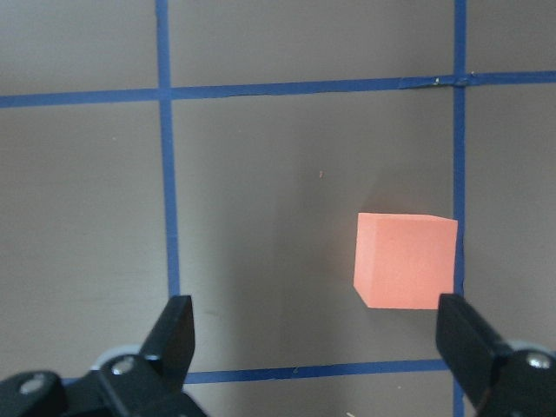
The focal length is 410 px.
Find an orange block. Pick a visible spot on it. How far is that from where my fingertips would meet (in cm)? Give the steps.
Where the fingertips would meet: at (314, 305), depth ≈ 15.9 cm
Orange block: at (406, 251), depth ≈ 28.7 cm
Forward = object depth - fingertip depth = 28.7 - 15.9 = 12.8 cm
Right of the fingertips ≈ 7.4 cm
Down from the fingertips ≈ -0.7 cm
Straight-line distance = √(forward² + right² + down²) = √(12.8² + 7.4² + (-0.7)²) = 14.8 cm
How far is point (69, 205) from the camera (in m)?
0.339
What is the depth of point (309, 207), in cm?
34.1
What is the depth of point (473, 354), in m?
0.116
